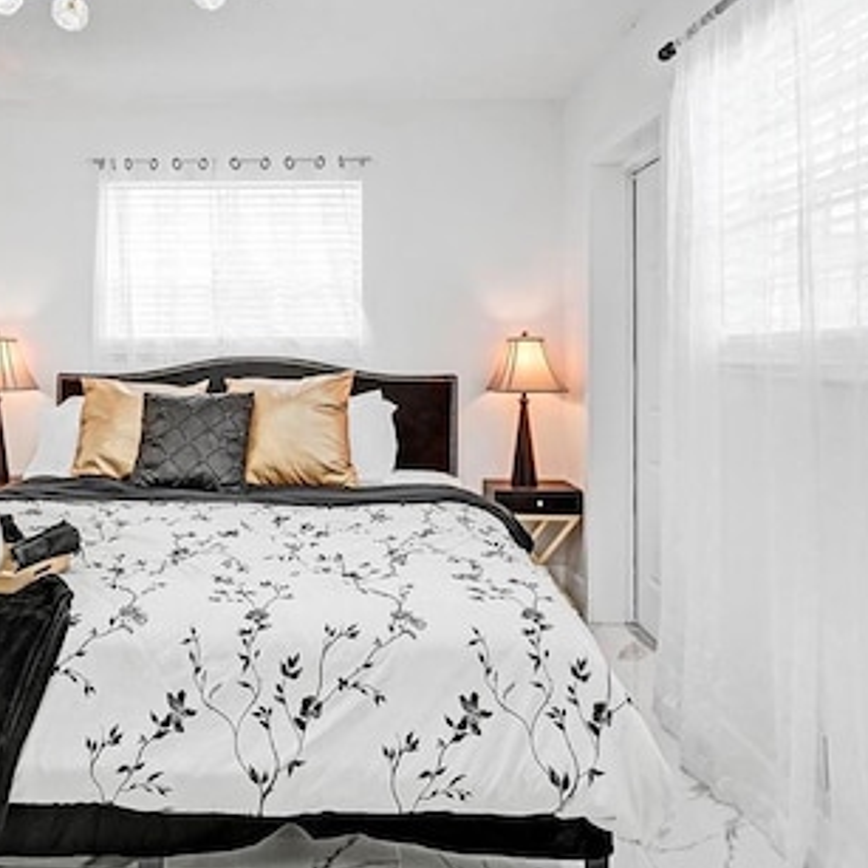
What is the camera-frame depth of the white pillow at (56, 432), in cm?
424.2
